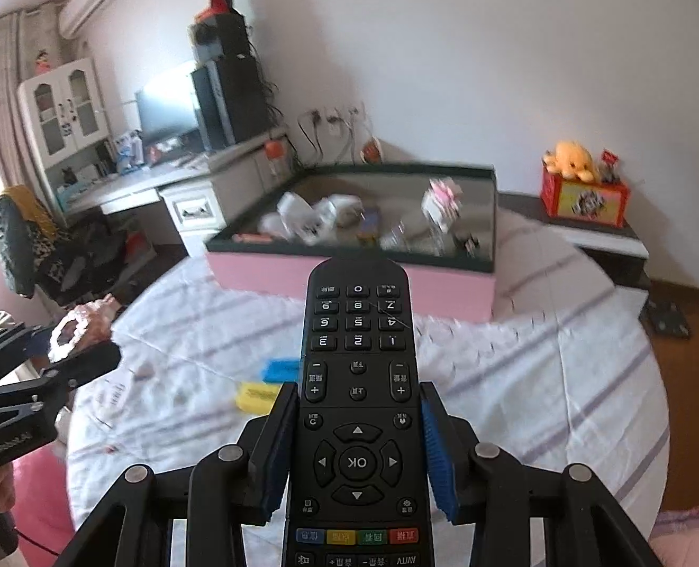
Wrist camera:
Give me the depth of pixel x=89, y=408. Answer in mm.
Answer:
218 mm
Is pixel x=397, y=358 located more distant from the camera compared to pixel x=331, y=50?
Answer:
no
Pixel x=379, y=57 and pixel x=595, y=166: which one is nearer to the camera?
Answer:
pixel x=595, y=166
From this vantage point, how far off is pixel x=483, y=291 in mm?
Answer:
222 mm
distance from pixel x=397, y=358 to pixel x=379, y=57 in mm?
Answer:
1303 mm
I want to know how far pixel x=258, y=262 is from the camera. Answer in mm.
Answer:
295 mm
